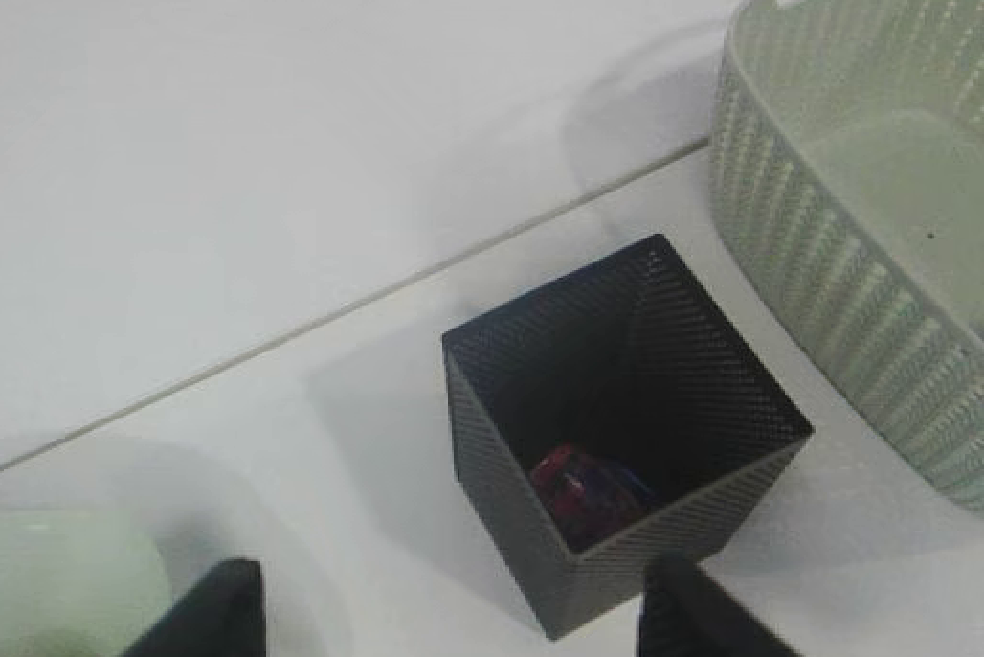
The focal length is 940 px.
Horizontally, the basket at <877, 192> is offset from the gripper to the right.
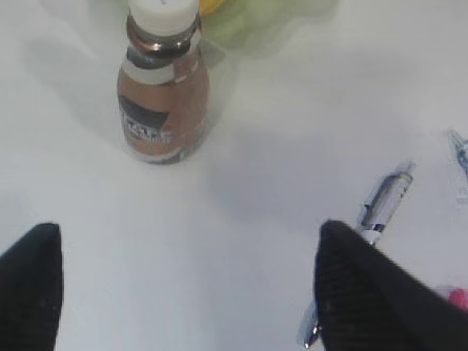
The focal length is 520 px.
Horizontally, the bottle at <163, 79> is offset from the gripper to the left.
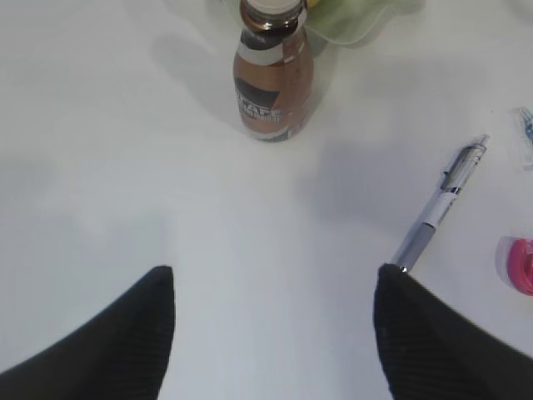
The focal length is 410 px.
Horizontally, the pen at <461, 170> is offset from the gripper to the right.
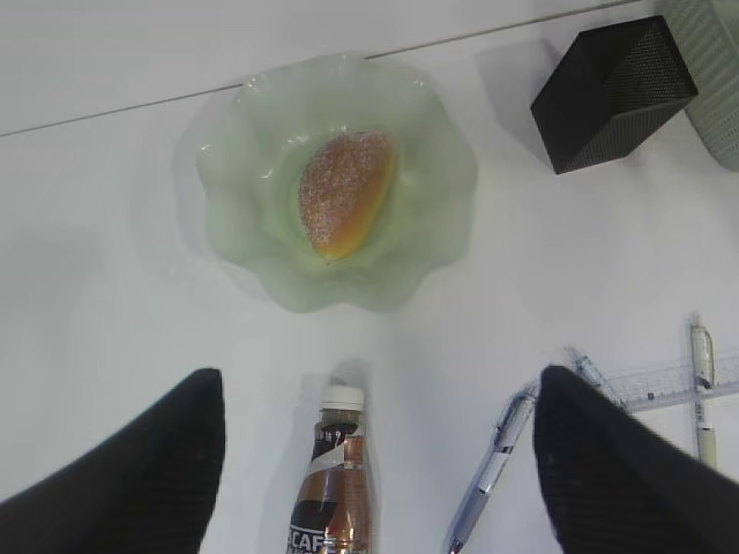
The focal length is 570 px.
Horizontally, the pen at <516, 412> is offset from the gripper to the right.
